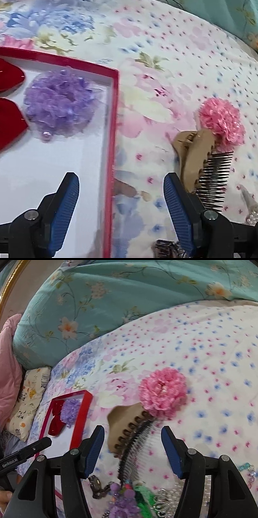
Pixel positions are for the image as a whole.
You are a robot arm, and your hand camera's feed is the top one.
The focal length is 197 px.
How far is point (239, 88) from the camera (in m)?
0.370
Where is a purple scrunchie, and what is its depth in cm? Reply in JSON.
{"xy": [60, 102], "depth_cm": 19.6}
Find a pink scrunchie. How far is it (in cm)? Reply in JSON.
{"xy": [221, 118], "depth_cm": 26.4}
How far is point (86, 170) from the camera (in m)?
0.196
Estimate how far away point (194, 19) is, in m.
0.395
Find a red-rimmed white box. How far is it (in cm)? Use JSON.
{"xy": [112, 121], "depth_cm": 20.6}
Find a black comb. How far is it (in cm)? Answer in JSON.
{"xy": [214, 182], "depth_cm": 22.8}
